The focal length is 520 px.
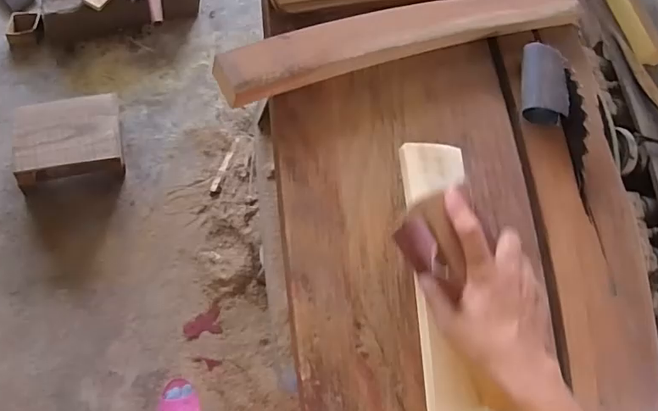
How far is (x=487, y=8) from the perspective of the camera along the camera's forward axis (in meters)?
0.623

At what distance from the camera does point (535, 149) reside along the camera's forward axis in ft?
1.983

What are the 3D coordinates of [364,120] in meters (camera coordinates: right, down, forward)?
(0.036, -0.087, 0.529)

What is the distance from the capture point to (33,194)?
1.196 meters

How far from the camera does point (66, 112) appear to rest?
1157 millimetres

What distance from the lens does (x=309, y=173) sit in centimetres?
48.8

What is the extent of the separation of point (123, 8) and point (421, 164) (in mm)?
1226

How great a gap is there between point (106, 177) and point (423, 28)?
983 millimetres

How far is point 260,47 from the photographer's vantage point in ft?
1.569

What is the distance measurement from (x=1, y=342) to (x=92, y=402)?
0.287 metres

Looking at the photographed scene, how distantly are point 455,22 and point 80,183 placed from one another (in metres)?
1.028

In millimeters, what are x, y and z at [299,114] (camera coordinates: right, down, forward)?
(-29, -89, 506)

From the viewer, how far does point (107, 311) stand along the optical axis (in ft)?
3.929

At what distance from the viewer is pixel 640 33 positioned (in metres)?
0.862

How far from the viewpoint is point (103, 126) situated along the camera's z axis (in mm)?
1178

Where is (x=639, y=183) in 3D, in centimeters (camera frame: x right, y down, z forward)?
(55.2, -5.5, 81.1)

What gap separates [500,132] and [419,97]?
107mm
